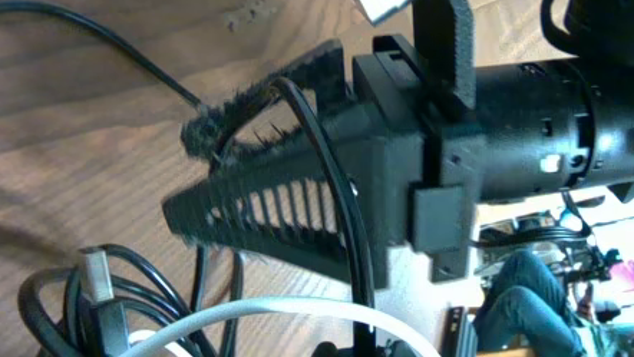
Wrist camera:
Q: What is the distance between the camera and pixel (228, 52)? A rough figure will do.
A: It's about 35cm away.
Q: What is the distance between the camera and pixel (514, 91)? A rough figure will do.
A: It's about 16cm away.
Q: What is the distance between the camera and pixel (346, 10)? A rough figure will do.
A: It's about 58cm away.
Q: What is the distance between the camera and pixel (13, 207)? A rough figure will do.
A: It's about 20cm away.
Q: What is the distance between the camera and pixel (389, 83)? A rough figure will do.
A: It's about 16cm away.
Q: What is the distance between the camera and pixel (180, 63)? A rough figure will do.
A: It's about 30cm away.
